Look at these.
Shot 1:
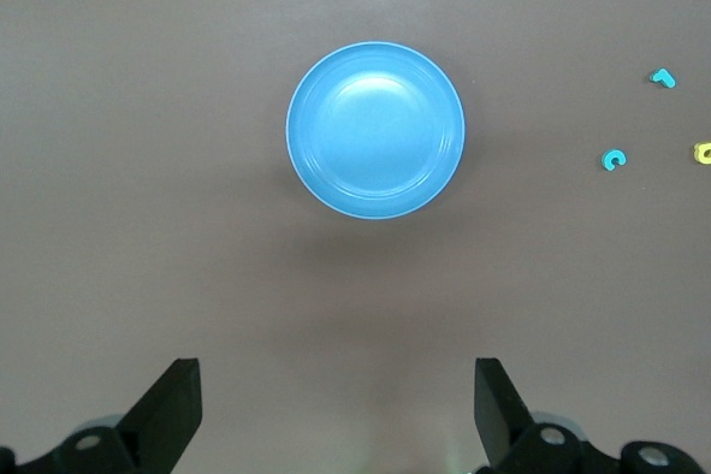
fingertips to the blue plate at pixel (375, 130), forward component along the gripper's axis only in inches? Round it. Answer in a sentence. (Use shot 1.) The blue plate at pixel (375, 130) is 15 in ahead.
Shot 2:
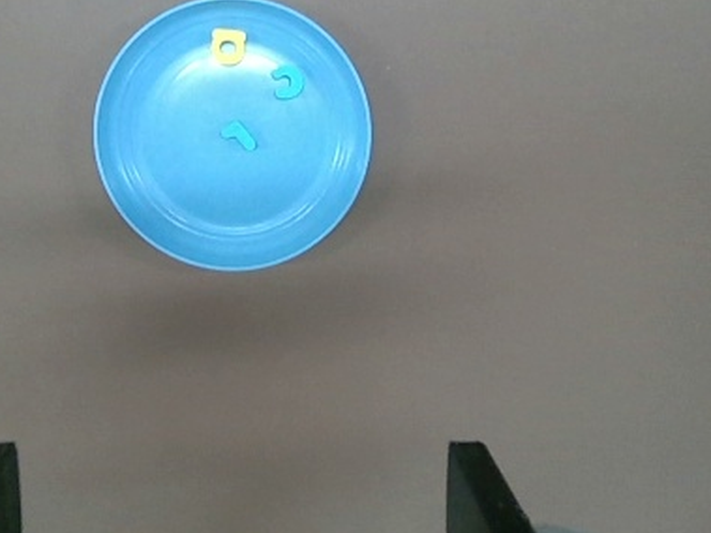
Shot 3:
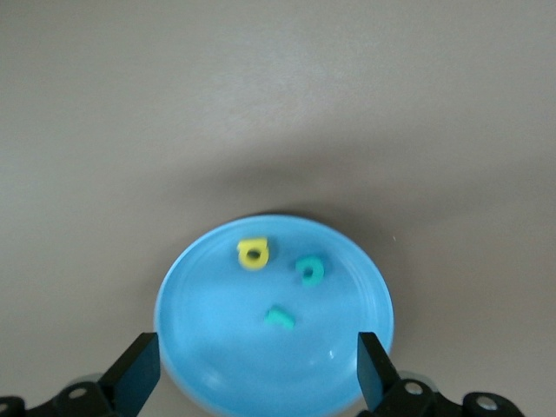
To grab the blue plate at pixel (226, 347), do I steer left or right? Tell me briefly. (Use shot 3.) left
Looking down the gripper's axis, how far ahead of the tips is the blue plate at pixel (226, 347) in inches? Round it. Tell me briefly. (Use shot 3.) About 5 in.
